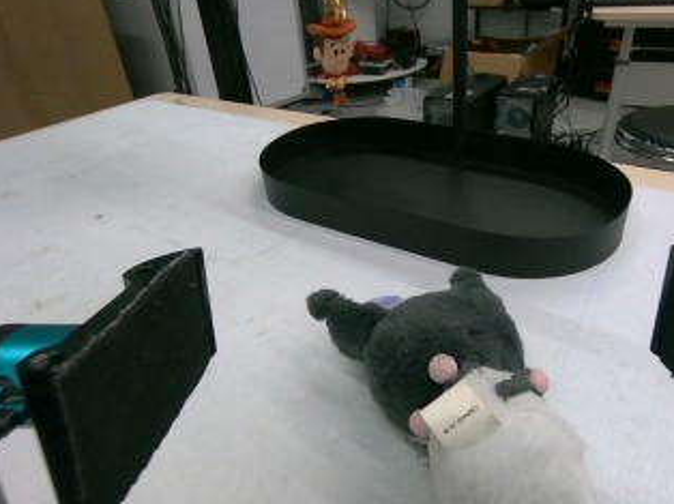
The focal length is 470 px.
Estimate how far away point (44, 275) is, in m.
0.31
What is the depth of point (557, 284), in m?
0.28
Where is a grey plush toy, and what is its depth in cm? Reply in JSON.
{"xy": [449, 327], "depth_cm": 17.5}
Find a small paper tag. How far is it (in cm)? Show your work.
Position in the image: (460, 417)
Endpoints: (436, 436), (482, 401)
Apparent size = sqrt((482 - 436)**2 + (436 - 401)**2) = 58 px
True size ~ 1.7 cm
Depth = focal length * true size / apparent size = 470 * 1.7 / 58 = 13.8 cm
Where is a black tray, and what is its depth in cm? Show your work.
Position in the image: (516, 215)
Endpoints: (263, 168), (624, 224)
Apparent size = sqrt((624 - 263)**2 + (224 - 168)**2) = 365 px
True size ~ 28.7 cm
Depth = focal length * true size / apparent size = 470 * 28.7 / 365 = 37.0 cm
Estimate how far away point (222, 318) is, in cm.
26.6
